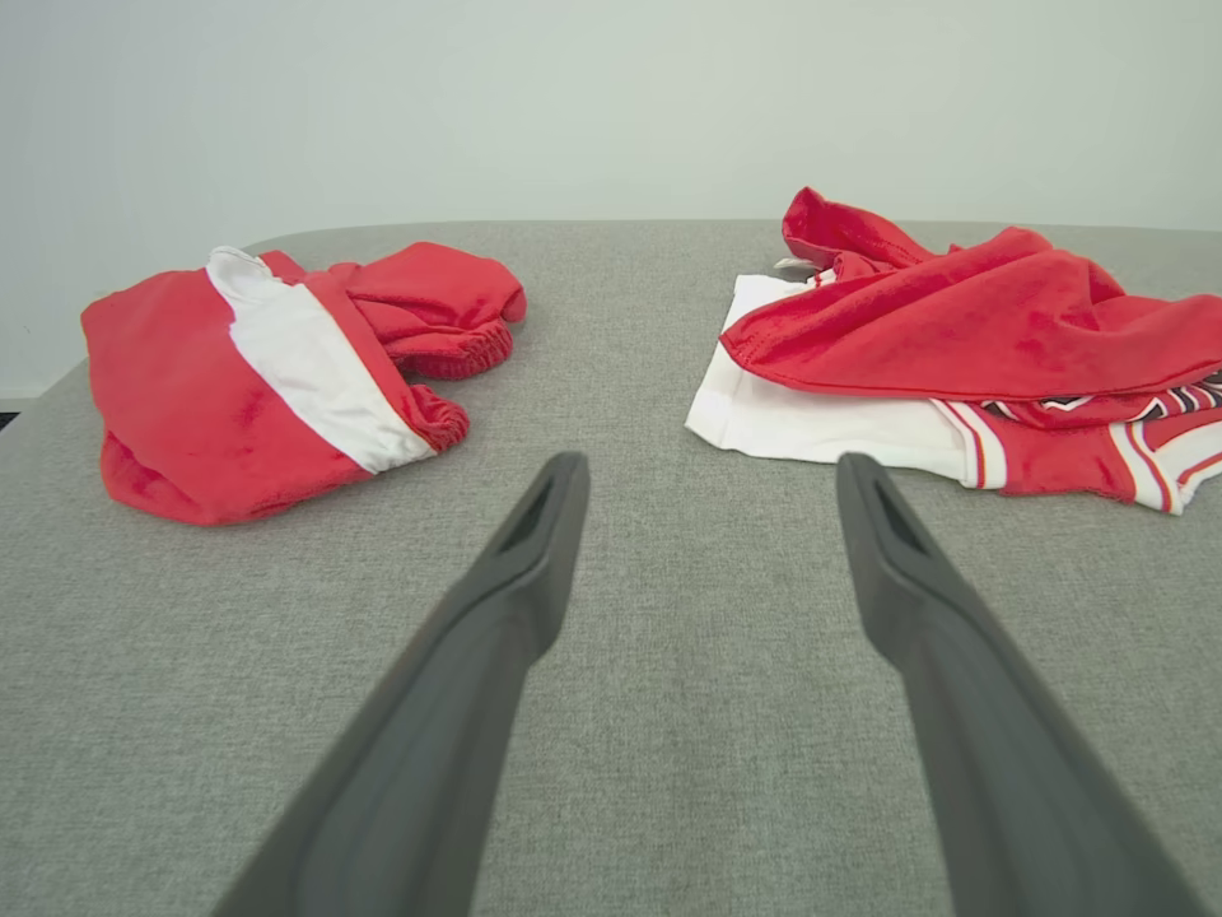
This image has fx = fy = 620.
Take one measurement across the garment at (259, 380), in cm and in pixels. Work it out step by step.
Physical size ≈ 18.4 cm
Edge pixels: (96, 402), (511, 348)
Size in pixels = sqrt((511 - 96)^2 + (402 - 348)^2) = 418 px
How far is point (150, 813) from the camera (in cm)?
16.6
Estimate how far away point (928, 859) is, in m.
0.17
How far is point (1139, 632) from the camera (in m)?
0.21
